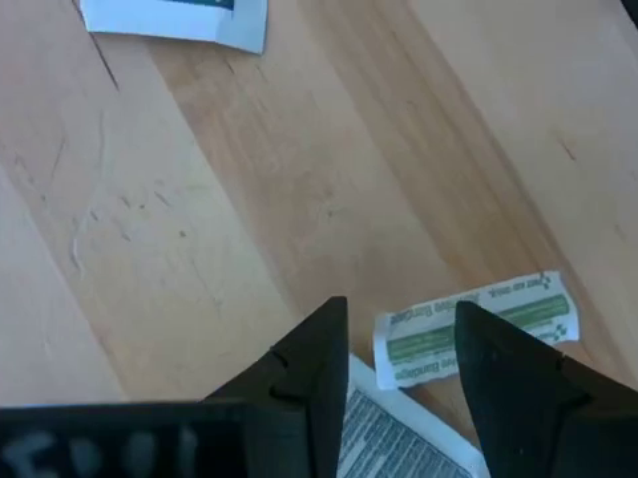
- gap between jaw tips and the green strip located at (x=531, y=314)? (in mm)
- about 39mm
